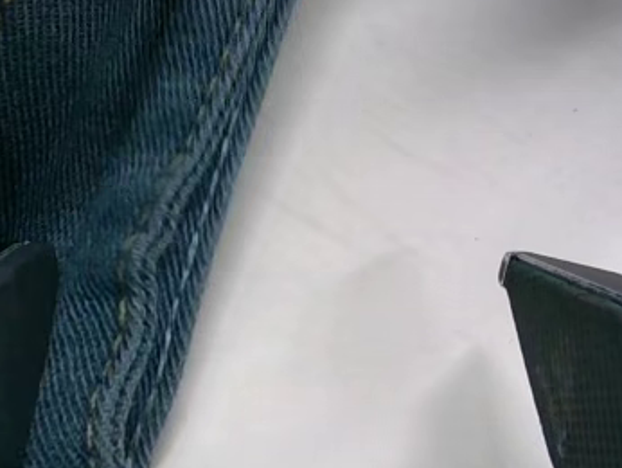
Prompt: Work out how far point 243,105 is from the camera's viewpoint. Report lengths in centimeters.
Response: 10.8

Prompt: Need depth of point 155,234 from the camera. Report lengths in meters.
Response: 0.097

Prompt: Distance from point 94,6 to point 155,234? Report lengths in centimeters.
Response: 3.6

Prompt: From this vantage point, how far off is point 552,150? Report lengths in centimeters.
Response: 15.2

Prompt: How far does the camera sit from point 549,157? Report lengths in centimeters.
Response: 15.0

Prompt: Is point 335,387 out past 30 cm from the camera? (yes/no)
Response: No.

